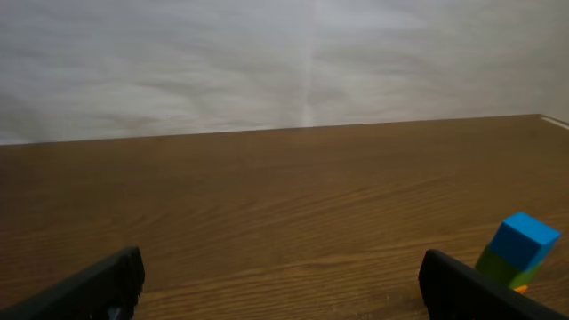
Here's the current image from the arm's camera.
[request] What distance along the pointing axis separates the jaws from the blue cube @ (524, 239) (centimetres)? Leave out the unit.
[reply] 10.0
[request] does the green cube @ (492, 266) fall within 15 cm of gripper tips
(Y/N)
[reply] N
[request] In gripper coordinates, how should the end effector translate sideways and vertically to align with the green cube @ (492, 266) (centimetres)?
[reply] 16.8 right, 10.6 down
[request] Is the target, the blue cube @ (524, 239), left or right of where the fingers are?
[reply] right
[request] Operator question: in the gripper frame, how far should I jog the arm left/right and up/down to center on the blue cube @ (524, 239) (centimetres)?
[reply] 17.3 right, 6.9 down
